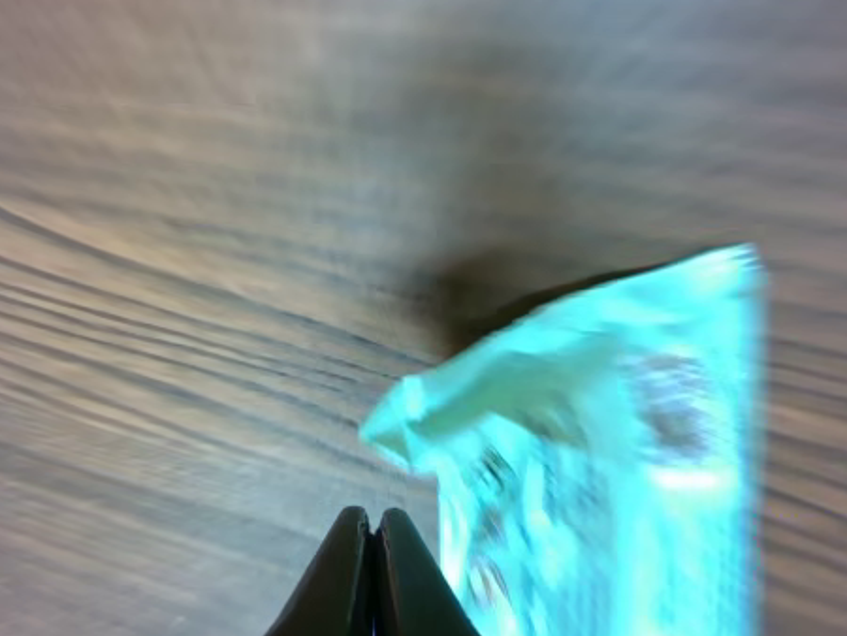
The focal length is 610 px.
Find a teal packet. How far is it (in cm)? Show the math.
Location: (578, 431)
Opposite edges: (381, 452), (759, 452)
Size in pixels = 759 − 381 = 378 px
Actual size ≈ 8.8 cm
Distance from the camera = focal length × actual size ÷ size in pixels = 610 × 8.8 ÷ 378 = 14.2 cm
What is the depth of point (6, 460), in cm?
17.8
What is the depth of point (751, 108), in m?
0.120
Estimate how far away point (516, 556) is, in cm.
14.9
